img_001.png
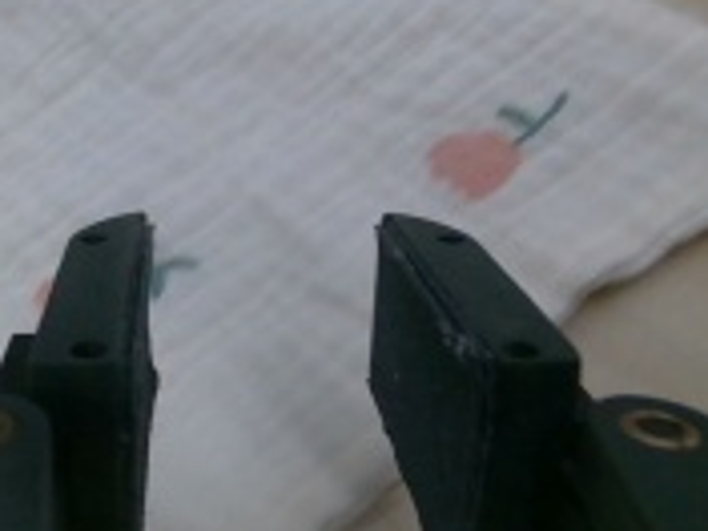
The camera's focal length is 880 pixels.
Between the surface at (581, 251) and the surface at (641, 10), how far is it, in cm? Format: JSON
{"value_cm": 5.7}
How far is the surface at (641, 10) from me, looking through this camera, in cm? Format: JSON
{"value_cm": 18.2}
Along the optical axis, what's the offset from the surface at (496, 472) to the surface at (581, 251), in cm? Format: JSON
{"value_cm": 8.0}
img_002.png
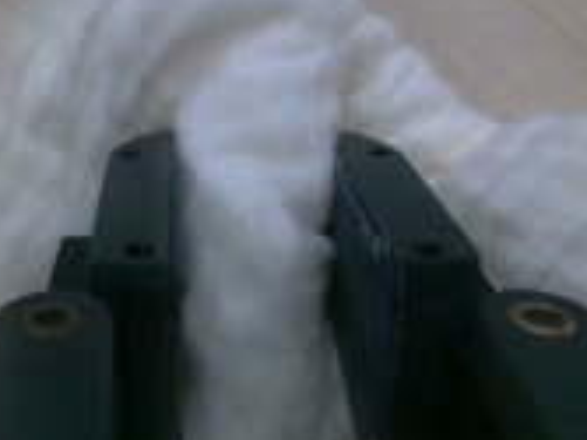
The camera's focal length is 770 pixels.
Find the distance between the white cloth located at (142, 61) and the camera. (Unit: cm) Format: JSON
{"value_cm": 10.6}
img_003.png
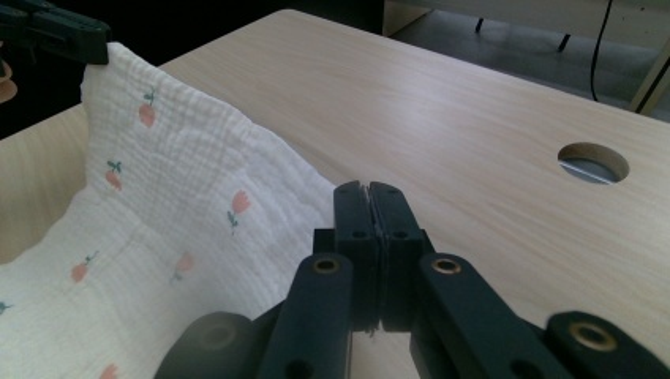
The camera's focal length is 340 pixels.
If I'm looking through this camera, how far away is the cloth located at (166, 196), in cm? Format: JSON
{"value_cm": 25.5}
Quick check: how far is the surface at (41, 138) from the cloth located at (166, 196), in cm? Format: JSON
{"value_cm": 31.5}
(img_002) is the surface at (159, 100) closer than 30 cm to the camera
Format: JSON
{"value": true}
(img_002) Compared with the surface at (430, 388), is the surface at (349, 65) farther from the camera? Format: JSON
{"value": true}
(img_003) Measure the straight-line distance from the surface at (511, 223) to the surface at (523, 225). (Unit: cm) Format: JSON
{"value_cm": 0.8}
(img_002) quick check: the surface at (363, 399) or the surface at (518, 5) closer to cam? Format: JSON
{"value": "surface at (363, 399)"}
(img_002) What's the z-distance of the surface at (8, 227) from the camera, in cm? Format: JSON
{"value_cm": 10.3}
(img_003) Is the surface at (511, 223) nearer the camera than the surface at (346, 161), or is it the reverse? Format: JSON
{"value": "surface at (511, 223)"}
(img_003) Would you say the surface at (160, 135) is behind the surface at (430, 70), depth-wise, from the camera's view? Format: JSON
{"value": false}
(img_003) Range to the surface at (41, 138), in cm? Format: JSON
{"value_cm": 43.5}
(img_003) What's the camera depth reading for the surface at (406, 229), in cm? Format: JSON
{"value_cm": 8.1}
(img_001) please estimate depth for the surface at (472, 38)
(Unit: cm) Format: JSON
{"value_cm": 17.9}
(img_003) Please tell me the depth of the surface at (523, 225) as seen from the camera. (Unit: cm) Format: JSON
{"value_cm": 25.0}
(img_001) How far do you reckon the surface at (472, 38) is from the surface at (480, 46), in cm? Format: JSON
{"value_cm": 0.3}
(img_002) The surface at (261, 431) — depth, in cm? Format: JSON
{"value_cm": 8.6}
